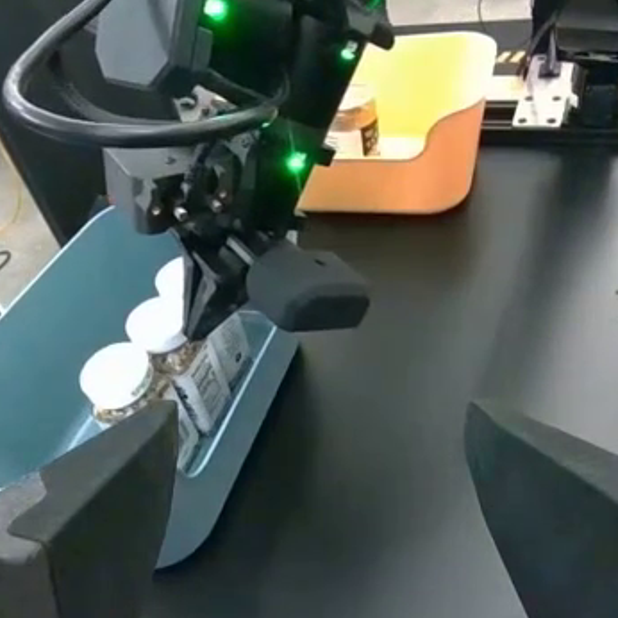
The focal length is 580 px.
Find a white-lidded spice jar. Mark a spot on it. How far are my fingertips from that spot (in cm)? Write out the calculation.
Where the fingertips would meet: at (324, 423), depth: about 11.0 cm
White-lidded spice jar: at (184, 359), depth: about 40.0 cm
Ahead = object depth - fingertip depth = 40.0 - 11.0 = 29.0 cm
Right of the fingertips: about -7.0 cm
Down from the fingertips: about 0.7 cm
Straight-line distance = sqrt(ahead^2 + right^2 + down^2) = sqrt(29.0^2 + (-7.0)^2 + 0.7^2) = 29.8 cm
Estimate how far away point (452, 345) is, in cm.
47.2
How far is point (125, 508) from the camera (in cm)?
7.8
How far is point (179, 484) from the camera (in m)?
0.325
